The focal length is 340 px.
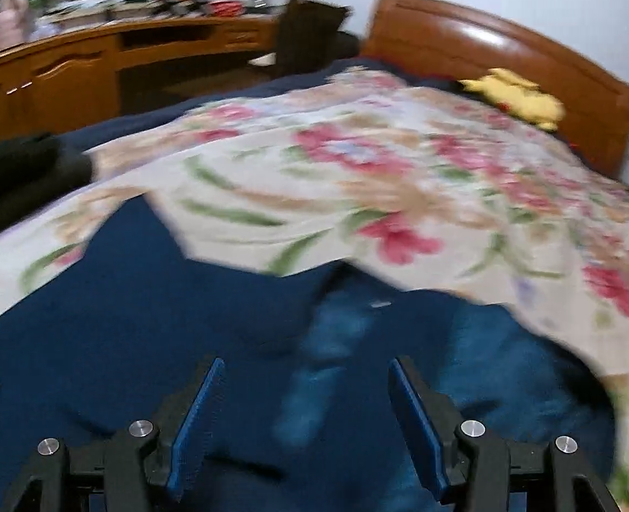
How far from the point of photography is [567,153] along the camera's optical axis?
3.342 ft

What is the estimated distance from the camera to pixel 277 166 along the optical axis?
488 millimetres

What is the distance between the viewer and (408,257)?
359mm

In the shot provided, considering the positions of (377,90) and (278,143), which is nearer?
(278,143)

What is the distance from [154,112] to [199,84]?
0.723m

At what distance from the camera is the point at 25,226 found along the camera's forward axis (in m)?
0.305

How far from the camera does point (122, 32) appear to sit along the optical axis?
855mm

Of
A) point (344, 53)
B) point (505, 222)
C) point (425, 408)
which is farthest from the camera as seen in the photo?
point (344, 53)

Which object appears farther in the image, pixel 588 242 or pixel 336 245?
pixel 588 242

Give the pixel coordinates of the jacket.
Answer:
[101,320]

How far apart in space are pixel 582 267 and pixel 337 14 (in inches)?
51.46

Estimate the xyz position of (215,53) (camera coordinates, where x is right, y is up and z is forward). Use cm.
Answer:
(-44.0, 92.8, 129.1)

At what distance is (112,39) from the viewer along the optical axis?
0.841m

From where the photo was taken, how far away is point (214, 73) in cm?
138.0

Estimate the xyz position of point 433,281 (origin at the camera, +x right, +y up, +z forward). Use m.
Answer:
(0.123, -0.025, 0.333)

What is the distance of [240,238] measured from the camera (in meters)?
0.341

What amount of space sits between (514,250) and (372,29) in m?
1.590

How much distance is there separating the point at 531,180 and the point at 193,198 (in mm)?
755
